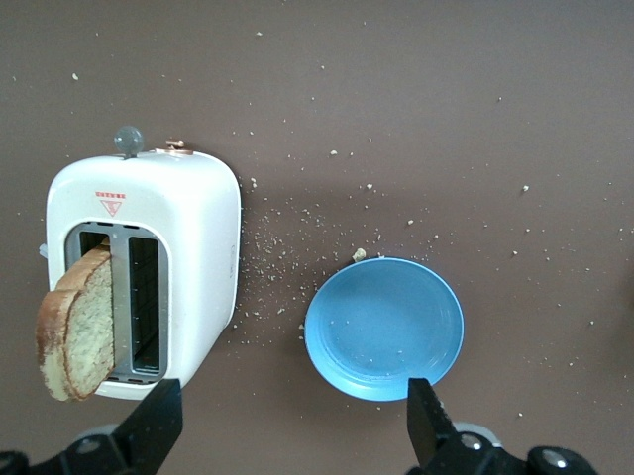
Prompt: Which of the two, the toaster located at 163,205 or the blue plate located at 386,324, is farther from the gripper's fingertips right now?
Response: blue plate

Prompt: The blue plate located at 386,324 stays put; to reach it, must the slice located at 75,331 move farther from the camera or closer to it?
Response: farther

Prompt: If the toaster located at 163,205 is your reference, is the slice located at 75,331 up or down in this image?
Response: down

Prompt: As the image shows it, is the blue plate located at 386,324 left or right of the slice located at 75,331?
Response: right

